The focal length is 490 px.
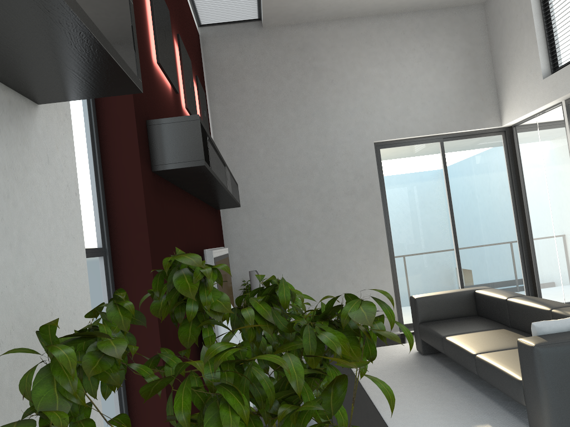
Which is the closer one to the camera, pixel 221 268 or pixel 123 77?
pixel 221 268

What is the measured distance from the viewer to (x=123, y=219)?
101 inches

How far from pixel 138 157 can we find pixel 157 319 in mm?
851

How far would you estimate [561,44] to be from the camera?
5733 millimetres

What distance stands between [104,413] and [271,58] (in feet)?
18.7

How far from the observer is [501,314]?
4.93m

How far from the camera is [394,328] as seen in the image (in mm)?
6815

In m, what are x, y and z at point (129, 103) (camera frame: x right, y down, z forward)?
(-0.82, -0.58, 2.60)

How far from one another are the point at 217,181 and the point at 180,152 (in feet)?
2.62

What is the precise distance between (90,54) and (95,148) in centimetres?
149

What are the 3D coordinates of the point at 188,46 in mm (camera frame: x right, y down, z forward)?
(-1065, -1844, 5442)

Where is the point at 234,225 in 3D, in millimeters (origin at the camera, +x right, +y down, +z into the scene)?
(-696, 165, 6822)

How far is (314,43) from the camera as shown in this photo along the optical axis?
6998 millimetres

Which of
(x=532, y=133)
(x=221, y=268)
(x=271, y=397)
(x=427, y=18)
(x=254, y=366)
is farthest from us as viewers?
(x=427, y=18)

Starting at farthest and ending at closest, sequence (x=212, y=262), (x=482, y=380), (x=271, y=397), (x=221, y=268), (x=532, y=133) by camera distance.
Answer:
(x=532, y=133)
(x=482, y=380)
(x=212, y=262)
(x=221, y=268)
(x=271, y=397)

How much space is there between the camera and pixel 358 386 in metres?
4.75

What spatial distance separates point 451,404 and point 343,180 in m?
3.58

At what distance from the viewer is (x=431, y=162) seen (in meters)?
7.06

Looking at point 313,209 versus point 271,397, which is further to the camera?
point 313,209

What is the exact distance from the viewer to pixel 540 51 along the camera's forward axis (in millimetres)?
5916

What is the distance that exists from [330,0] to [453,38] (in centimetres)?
195

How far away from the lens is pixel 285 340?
104cm

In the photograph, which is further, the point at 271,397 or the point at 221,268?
the point at 221,268
